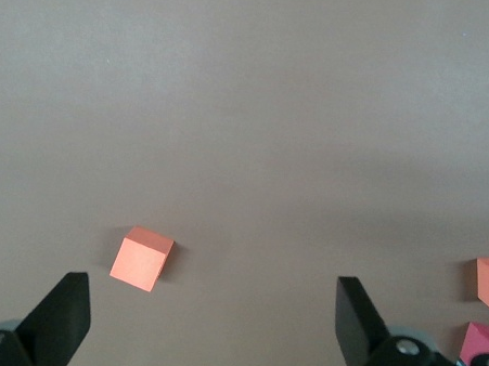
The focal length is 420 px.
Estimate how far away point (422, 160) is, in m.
0.612
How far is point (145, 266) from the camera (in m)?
0.578
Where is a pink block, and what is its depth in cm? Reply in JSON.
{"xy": [483, 338], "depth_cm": 60.1}
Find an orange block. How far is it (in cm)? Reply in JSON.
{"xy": [143, 251], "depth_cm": 57.6}
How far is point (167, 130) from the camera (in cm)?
61.7
